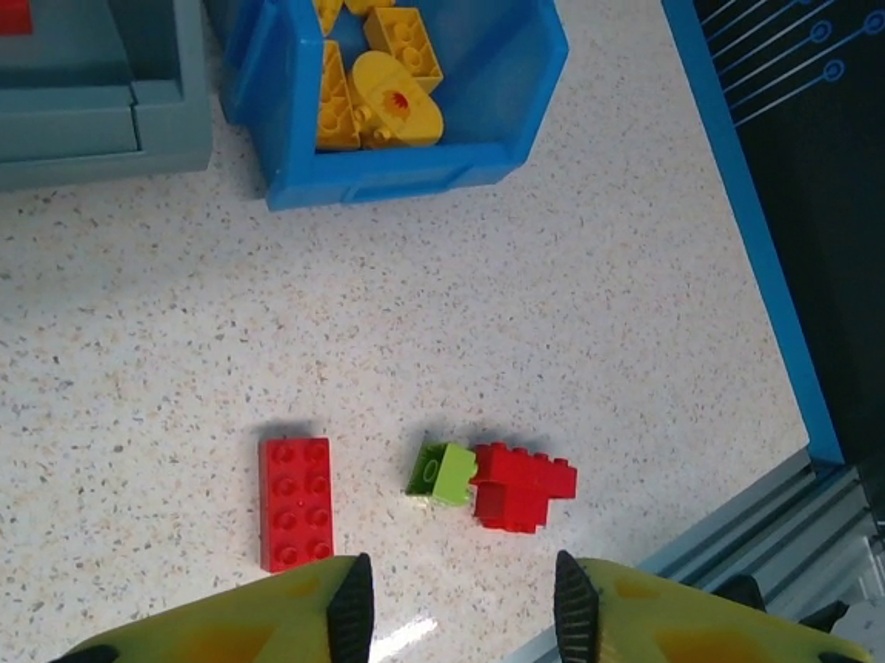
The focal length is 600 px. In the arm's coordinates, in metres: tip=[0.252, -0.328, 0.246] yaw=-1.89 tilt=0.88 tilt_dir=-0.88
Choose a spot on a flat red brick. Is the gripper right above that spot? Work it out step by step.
Flat red brick: at (296, 502)
Going straight down, the gripper lands at: (201, 535)
Error right in the image ≈ 0.039 m
Error up in the image ≈ 0.016 m
Image right, in the arm's axes = (cos(yaw), sin(yaw)) = (cos(-1.89), sin(-1.89)) = (-0.314, -0.949)
Image up, in the arm's axes = (-sin(yaw), cos(yaw)) = (0.949, -0.314)
Move = error right * image right + error up * image up = 0.039 * (-0.314, -0.949) + 0.016 * (0.949, -0.314) = (0.003, -0.042) m
New position = tip + move = (0.252, -0.328) + (0.003, -0.042) = (0.255, -0.370) m
Length of the move = sqrt(0.003^2 + (-0.042)^2) = 0.042 m
Lined up (within 0.02 m)? 0.042 >= 0.02, so no
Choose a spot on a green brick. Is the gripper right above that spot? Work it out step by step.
Green brick: at (440, 474)
Going straight down, the gripper lands at: (201, 535)
Error right in the image ≈ 0.112 m
Error up in the image ≈ 0.032 m
Image right, in the arm's axes = (cos(yaw), sin(yaw)) = (cos(-1.89), sin(-1.89)) = (-0.314, -0.949)
Image up, in the arm's axes = (-sin(yaw), cos(yaw)) = (0.949, -0.314)
Move = error right * image right + error up * image up = 0.112 * (-0.314, -0.949) + 0.032 * (0.949, -0.314) = (-0.005, -0.116) m
New position = tip + move = (0.252, -0.328) + (-0.005, -0.116) = (0.247, -0.444) m
Length of the move = sqrt((-0.005)^2 + (-0.116)^2) = 0.116 m
Lined up (within 0.02 m)? 0.116 >= 0.02, so no
